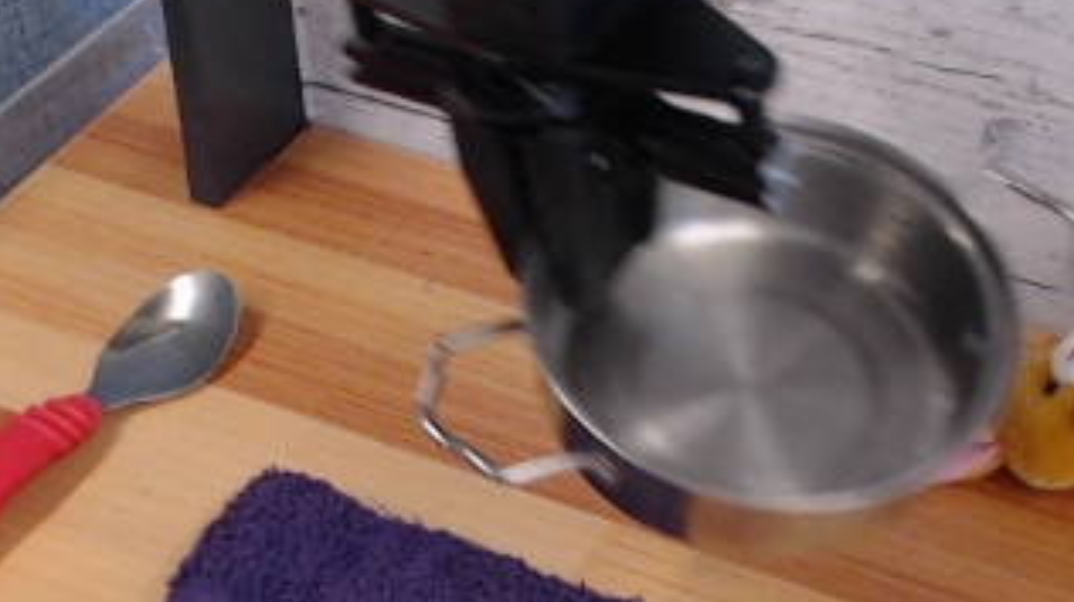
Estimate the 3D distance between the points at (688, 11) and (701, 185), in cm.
3.2
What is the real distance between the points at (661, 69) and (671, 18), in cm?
1.5
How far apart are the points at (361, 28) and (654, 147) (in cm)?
7.2
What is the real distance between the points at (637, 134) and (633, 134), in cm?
0.1
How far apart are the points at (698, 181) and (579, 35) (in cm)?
3.6
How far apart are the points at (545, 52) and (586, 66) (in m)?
0.008
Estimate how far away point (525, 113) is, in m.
0.409
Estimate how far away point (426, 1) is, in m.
0.400
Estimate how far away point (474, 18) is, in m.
0.386
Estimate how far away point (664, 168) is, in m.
0.397
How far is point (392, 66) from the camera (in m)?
0.422
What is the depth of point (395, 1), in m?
0.402
